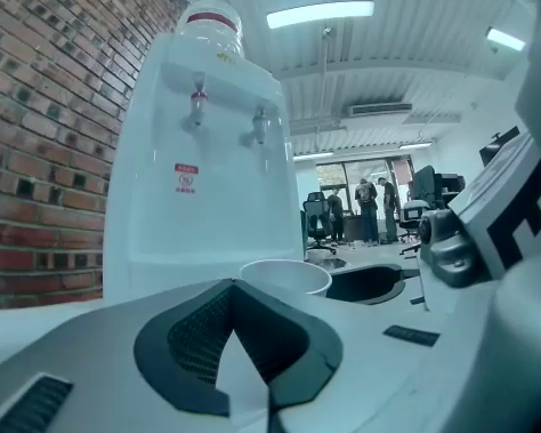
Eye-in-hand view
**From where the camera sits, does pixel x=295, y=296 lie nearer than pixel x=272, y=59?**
Yes.

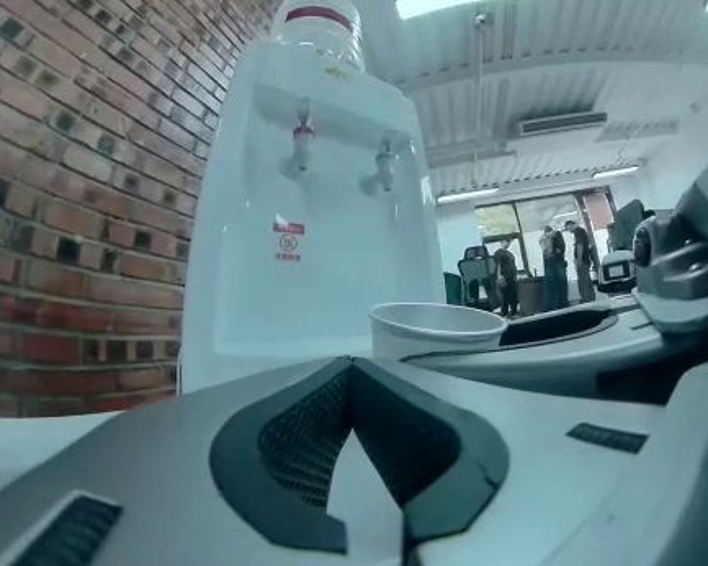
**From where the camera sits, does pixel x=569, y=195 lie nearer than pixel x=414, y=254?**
No.

